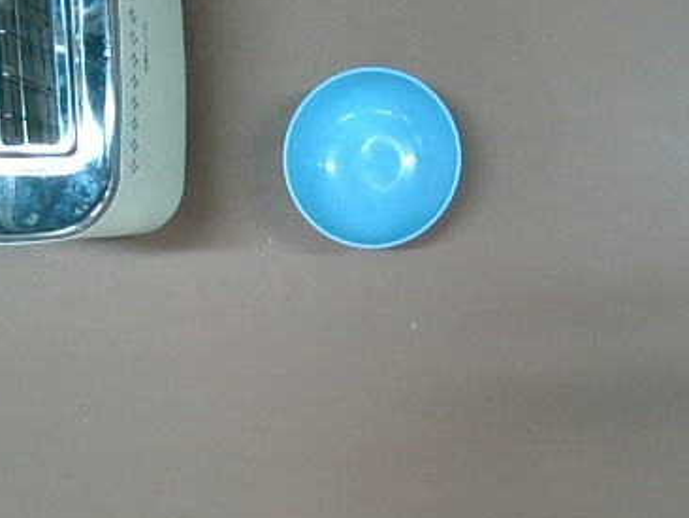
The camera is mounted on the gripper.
pixel <287, 181> vs pixel <132, 10> nearer camera:
Pixel <132, 10>
depth reading for pixel <352, 466>:
630 millimeters
depth reading for pixel <625, 208>:
607 millimeters
lens-to-pixel <287, 298> distance:
625 millimeters
